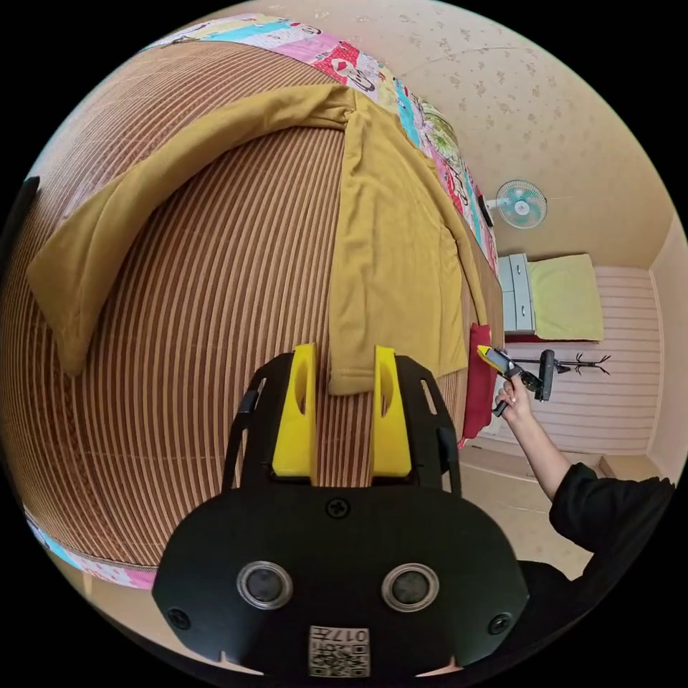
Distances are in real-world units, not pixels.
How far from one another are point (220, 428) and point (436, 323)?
0.550 metres

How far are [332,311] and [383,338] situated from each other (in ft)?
0.407

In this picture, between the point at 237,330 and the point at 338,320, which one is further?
the point at 338,320

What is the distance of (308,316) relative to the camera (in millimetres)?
270

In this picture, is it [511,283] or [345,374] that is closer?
[345,374]

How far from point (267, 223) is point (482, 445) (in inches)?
166.00

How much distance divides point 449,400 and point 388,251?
0.555 m

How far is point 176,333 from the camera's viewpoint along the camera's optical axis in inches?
6.55

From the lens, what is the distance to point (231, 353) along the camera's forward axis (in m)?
0.207

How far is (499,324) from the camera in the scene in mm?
1420

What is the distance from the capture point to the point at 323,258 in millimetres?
281

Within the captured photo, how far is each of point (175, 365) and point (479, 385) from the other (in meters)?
1.022

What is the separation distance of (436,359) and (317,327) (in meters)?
0.394

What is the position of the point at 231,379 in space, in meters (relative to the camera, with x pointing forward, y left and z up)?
(0.207, 0.134, -0.031)

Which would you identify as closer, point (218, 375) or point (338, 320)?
point (218, 375)

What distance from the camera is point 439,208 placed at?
565 millimetres

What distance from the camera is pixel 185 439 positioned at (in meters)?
0.169

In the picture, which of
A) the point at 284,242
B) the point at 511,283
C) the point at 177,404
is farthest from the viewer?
the point at 511,283

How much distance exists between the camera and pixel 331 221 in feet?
0.946

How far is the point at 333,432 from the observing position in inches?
11.96

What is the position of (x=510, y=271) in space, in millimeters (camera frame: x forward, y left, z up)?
(2347, -2492, 1229)

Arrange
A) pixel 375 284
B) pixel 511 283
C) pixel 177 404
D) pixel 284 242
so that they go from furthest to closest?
1. pixel 511 283
2. pixel 375 284
3. pixel 284 242
4. pixel 177 404

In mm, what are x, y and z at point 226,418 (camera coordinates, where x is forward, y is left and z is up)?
(201, 142, -77)
